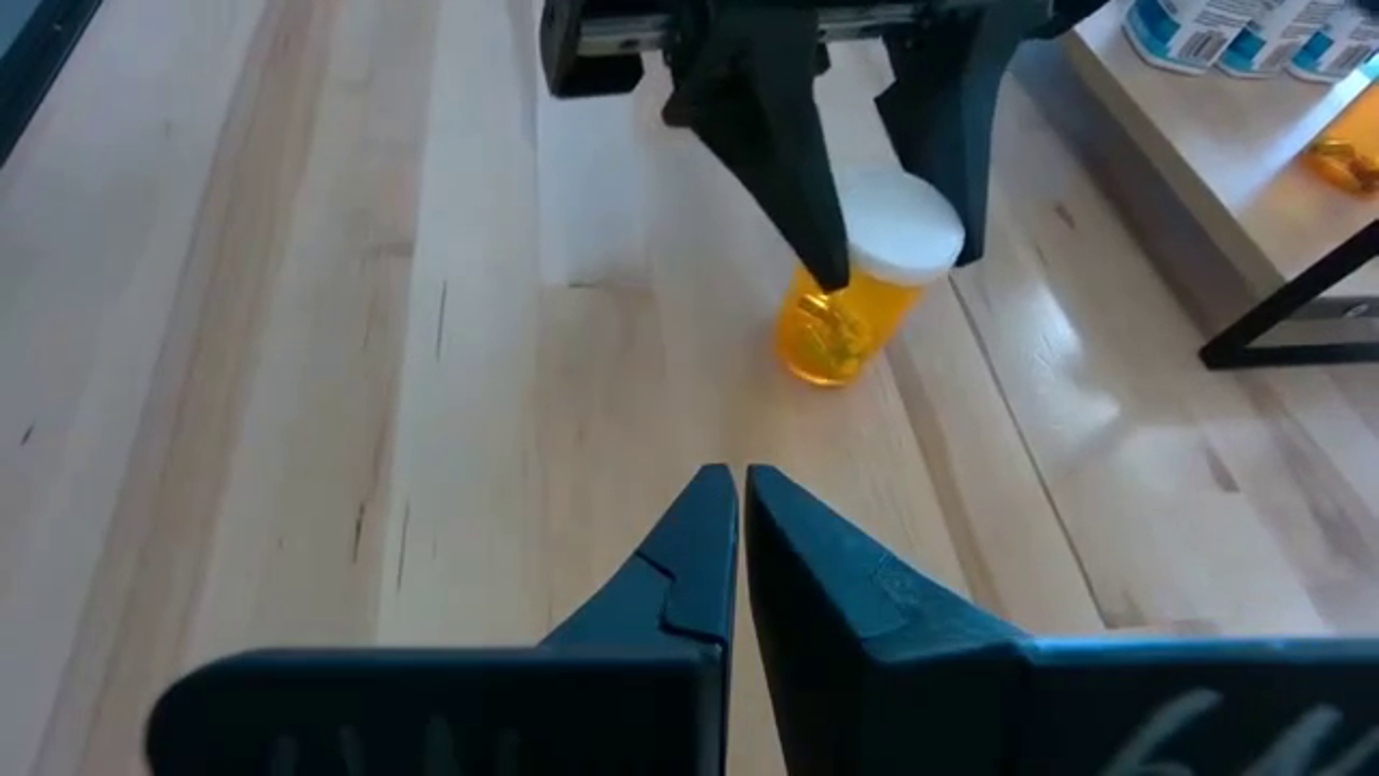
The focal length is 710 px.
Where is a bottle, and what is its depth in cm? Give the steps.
Pixel: (834, 326)
Opposite edges: (821, 385), (916, 176)
Size in the image = sqrt((916 - 821)**2 + (385 - 176)**2) = 230 px
Actual size ~ 7.5 cm
Distance from the camera = focal length * actual size / size in the image = 710 * 7.5 / 230 = 23.2 cm
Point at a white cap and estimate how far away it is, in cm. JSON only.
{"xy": [901, 223], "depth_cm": 20.5}
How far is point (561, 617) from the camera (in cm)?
19.4
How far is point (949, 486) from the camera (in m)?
0.243
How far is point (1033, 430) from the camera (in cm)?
26.4
